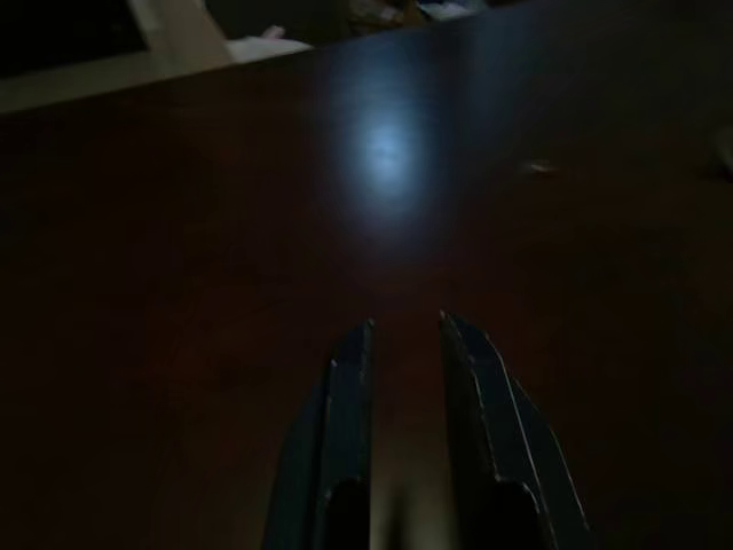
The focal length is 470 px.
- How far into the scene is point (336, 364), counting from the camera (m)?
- roughly 0.086 meters
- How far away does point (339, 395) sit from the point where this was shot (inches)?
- roughly 3.1 inches
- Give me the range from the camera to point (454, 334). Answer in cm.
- roughly 9.5 centimeters
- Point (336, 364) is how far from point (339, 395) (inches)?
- roughly 0.3 inches
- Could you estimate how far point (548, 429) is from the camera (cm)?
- roughly 7.4 centimeters
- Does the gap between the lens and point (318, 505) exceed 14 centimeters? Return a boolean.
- false
